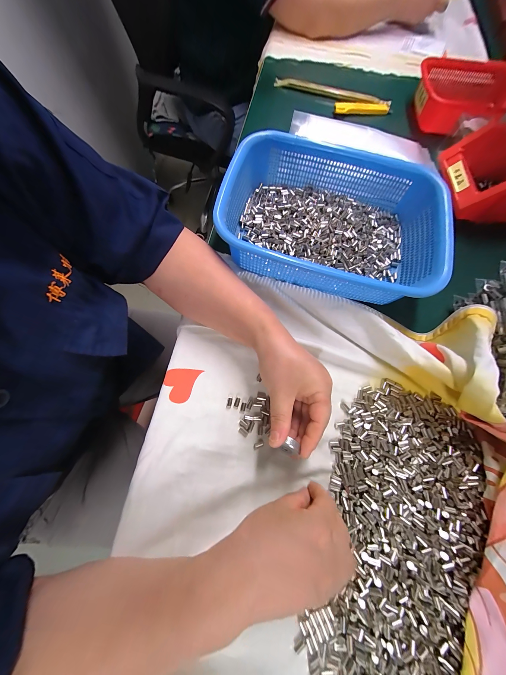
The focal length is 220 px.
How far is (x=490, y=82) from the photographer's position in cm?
44.4

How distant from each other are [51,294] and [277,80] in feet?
2.022

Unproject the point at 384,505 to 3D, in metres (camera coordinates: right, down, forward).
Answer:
(0.138, 0.176, 0.233)

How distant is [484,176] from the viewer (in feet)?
1.243

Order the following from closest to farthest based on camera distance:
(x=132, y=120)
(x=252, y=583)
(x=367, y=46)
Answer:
(x=252, y=583) → (x=367, y=46) → (x=132, y=120)

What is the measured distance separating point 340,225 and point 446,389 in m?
0.260

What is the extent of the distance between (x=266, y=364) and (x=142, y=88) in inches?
40.54

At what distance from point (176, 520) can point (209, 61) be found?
111.9cm

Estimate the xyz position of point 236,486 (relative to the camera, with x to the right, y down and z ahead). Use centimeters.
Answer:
(-1.8, 16.1, 24.2)

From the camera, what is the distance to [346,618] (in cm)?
21.1

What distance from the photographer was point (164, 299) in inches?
11.12

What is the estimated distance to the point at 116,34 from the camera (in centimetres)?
78.9

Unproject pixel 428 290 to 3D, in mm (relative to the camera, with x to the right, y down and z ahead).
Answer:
(195, -52, 248)

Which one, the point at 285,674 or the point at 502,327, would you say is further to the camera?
the point at 502,327

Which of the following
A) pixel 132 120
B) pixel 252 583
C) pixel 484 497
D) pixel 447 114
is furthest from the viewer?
pixel 132 120

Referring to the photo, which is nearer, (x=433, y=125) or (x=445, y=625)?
(x=445, y=625)

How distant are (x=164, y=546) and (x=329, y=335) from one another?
29.0 centimetres

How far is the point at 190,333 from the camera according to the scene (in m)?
0.296

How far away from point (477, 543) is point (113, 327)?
0.423m

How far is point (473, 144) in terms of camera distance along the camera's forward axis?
1.134 ft

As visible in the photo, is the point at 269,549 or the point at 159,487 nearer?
the point at 269,549

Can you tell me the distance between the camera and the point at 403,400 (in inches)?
10.90

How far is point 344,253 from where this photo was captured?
32.4cm
